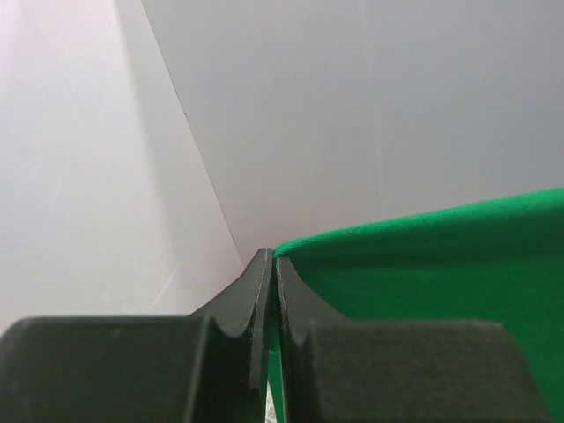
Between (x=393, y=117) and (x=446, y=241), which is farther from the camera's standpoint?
(x=393, y=117)

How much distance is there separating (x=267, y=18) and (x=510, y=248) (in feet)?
2.025

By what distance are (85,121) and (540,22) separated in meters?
0.733

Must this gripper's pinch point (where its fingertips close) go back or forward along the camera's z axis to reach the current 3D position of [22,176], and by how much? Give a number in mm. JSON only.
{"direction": "forward", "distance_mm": 197}

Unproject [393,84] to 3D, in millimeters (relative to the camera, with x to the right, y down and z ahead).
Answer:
(226, -249, 655)

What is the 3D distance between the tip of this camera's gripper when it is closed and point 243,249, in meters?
0.774

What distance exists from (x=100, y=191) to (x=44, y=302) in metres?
0.158

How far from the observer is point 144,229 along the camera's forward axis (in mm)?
524

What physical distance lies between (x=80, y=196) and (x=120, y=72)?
234 mm

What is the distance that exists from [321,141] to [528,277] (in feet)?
2.026

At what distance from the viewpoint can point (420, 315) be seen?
156mm

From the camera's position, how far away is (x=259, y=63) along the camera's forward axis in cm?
66.3

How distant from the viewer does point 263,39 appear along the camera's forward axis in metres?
0.639

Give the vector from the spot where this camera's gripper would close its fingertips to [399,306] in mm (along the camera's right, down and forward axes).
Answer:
(58, 23, 7)

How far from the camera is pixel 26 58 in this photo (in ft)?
1.230

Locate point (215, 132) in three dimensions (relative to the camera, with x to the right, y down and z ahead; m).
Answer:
(-0.129, -0.178, 0.748)

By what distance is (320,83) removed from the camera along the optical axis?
670 mm

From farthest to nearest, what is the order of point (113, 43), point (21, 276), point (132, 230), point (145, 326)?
point (113, 43)
point (132, 230)
point (21, 276)
point (145, 326)

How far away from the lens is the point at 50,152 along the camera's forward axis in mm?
382

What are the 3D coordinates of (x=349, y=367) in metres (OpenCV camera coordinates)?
(0.007, 0.014, 0.031)

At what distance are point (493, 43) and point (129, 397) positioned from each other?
76.4 centimetres

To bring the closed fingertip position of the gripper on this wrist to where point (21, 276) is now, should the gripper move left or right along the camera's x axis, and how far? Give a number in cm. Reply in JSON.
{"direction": "left", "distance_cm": 24.1}

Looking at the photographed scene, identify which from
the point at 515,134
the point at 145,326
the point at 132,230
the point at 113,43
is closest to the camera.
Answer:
the point at 145,326

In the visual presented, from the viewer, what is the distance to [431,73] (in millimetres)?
637

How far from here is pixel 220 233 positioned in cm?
81.8

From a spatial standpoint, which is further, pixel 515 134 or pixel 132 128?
pixel 515 134

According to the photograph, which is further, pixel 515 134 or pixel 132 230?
pixel 515 134
